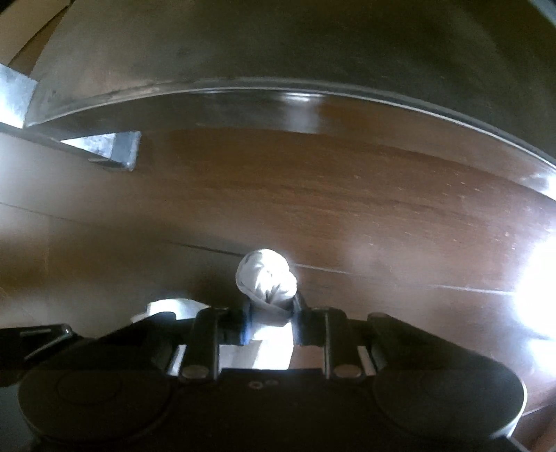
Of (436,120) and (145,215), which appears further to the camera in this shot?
(145,215)

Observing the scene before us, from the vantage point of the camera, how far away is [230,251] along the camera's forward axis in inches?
7.19

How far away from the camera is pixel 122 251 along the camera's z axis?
19.7 centimetres

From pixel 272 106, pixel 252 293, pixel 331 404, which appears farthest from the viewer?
pixel 252 293

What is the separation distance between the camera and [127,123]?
95 mm

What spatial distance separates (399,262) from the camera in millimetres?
165

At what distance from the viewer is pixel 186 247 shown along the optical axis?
0.19 m

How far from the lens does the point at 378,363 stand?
6.7cm

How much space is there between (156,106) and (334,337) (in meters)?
0.10

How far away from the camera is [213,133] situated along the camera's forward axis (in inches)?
7.19

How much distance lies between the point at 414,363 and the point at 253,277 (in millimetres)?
83

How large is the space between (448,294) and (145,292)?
24.2cm

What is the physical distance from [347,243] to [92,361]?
15.8cm

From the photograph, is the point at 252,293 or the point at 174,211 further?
the point at 174,211

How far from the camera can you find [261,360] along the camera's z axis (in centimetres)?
12.1

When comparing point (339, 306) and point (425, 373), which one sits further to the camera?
point (339, 306)

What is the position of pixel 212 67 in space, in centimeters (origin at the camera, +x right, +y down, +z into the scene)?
(-1.9, -5.3, 6.7)

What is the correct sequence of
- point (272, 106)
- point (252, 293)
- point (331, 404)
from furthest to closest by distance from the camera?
1. point (252, 293)
2. point (272, 106)
3. point (331, 404)

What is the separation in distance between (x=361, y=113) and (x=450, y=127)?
0.03m

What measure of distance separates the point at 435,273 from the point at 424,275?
1.0 cm

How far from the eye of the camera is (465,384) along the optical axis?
0.140ft

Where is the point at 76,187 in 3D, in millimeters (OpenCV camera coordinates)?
(-202, -51, 206)

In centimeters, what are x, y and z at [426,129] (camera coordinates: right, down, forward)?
(4.9, -3.5, 6.8)
